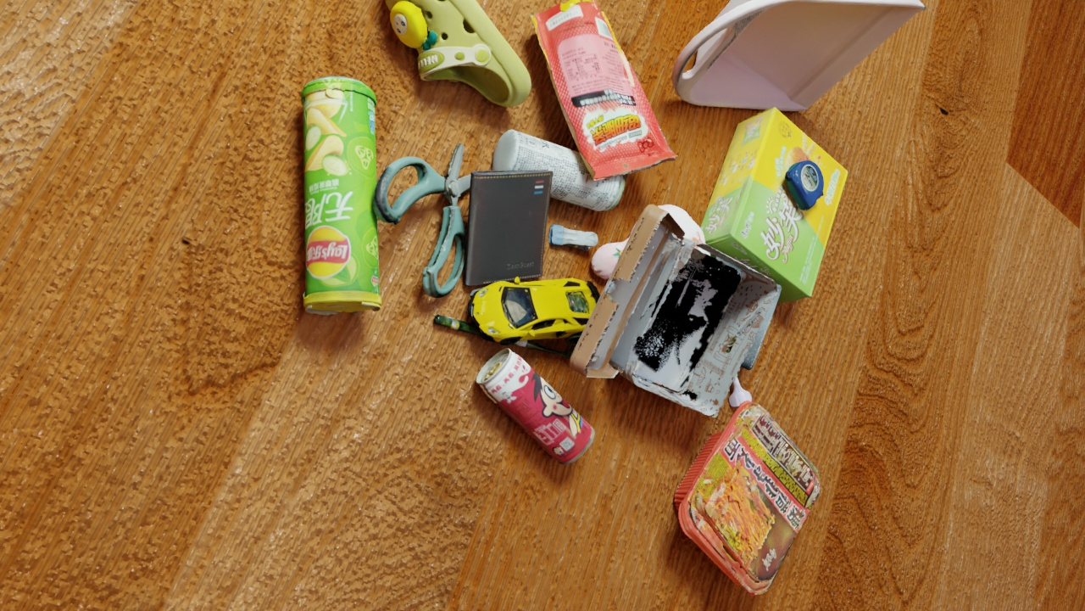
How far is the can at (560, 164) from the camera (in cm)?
87.6
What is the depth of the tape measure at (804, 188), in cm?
99.7
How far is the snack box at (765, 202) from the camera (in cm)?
103.4
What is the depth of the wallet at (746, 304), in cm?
97.7
